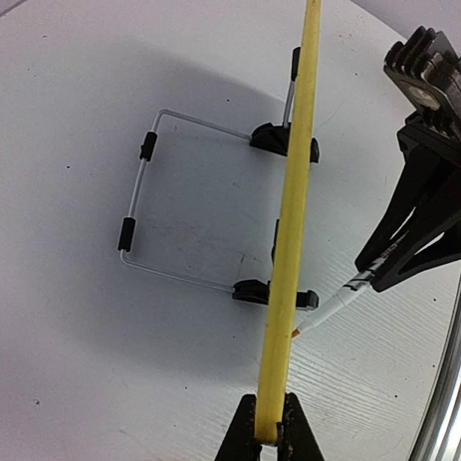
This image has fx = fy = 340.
Q1. vertical offset, wrist-cam image, gripper line to the yellow strip @ (275, 362)
I need it in mm.
A1. Up 35mm

